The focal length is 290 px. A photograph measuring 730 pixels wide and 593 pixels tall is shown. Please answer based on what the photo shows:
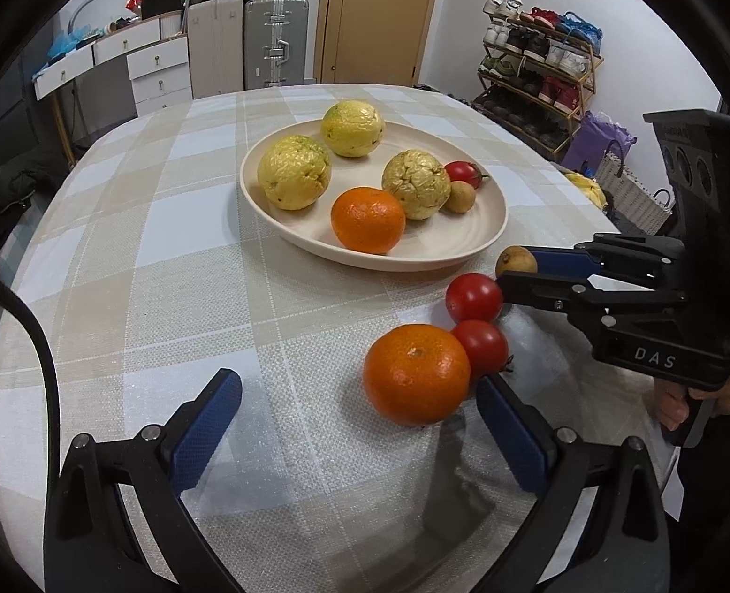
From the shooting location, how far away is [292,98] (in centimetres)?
43.6

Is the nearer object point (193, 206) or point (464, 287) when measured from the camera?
point (464, 287)

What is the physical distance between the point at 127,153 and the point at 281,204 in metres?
0.339

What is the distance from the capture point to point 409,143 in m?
0.312

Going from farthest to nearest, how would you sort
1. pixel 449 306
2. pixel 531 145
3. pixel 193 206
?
pixel 531 145 > pixel 193 206 > pixel 449 306

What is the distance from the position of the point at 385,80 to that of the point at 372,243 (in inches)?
144.39

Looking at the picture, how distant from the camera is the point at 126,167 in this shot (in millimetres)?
259

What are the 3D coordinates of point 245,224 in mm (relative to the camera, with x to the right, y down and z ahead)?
(-98, -59, 218)

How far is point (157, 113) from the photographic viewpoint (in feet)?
1.272

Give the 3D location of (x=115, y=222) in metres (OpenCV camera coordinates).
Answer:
(-0.250, -0.073, 0.201)

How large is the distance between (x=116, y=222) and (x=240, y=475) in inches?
10.36

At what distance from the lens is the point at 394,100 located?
0.492 m

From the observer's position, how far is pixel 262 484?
11.5 centimetres

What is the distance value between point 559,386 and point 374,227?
0.582 ft

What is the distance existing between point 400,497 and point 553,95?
2.067m

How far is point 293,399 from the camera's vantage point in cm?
14.5

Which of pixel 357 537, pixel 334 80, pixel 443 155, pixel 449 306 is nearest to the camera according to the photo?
pixel 357 537

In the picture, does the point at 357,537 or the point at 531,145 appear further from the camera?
the point at 531,145

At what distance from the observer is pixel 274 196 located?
19.9cm

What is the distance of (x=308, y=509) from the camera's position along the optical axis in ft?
0.365

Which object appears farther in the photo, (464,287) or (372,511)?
(464,287)

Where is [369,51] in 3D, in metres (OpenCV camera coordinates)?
(0.073, -2.808, 2.432)

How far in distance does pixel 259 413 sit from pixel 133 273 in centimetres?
15.4
